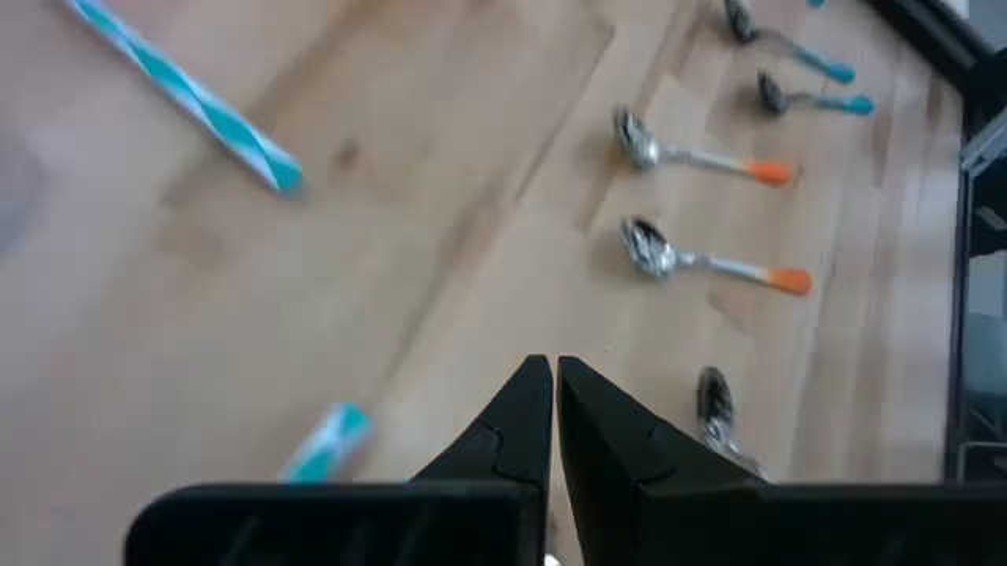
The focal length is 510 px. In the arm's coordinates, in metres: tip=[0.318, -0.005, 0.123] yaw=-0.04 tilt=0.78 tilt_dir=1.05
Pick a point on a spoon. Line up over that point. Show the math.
Spoon: at (746, 32)
Going straight down, the gripper lands at: (408, 418)
Gap right in the image ≈ 0.241 m
Gap up in the image ≈ 0.297 m
Image right, in the arm's axes = (cos(yaw), sin(yaw)) = (cos(-0.04), sin(-0.04)) = (0.999, -0.040)
Image up, in the arm's axes = (-sin(yaw), cos(yaw)) = (0.040, 0.999)
Move = gap right × image right + gap up × image up = 0.241 × (0.999, -0.040) + 0.297 × (0.040, 0.999) = (0.253, 0.287) m
Target = tip + move = (0.318, -0.005) + (0.253, 0.287) = (0.571, 0.282) m
Length of the move = √(0.253² + 0.287²) = 0.383 m
Lined up to begin with (within 0.02 m)? 0.383 ≥ 0.02, so no
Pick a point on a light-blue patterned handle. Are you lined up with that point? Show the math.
Light-blue patterned handle: at (274, 164)
Going straight down, the gripper lands at: (408, 418)
Gap right in the image ≈ -0.068 m
Gap up in the image ≈ 0.102 m
Image right, in the arm's axes = (cos(yaw), sin(yaw)) = (cos(-0.04), sin(-0.04)) = (0.999, -0.040)
Image up, in the arm's axes = (-sin(yaw), cos(yaw)) = (0.040, 0.999)
Move = gap right × image right + gap up × image up = -0.068 × (0.999, -0.040) + 0.102 × (0.040, 0.999) = (-0.064, 0.105) m
Target = tip + move = (0.318, -0.005) + (-0.064, 0.105) = (0.254, 0.100) m
Length of the move = √((-0.064)² + 0.105²) = 0.123 m
Lined up (within 0.02 m)? 0.123 ≥ 0.02, so no
